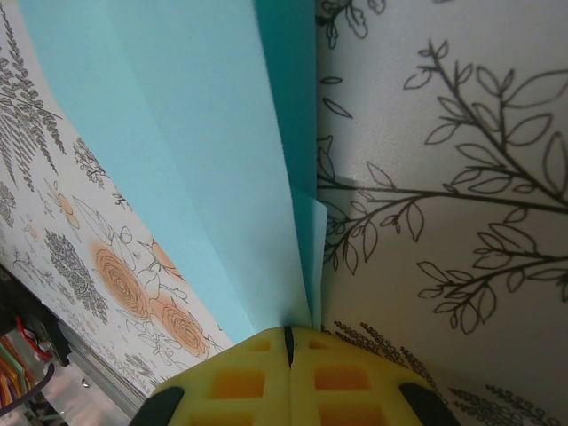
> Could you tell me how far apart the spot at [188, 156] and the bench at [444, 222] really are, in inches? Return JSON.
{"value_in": 2.2}
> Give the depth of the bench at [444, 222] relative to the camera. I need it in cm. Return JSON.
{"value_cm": 5.5}
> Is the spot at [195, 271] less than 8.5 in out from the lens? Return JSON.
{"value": true}
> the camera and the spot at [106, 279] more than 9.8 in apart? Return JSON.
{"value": false}
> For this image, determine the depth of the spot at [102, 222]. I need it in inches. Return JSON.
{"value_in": 5.5}
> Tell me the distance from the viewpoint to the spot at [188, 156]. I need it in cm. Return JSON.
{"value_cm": 8.0}
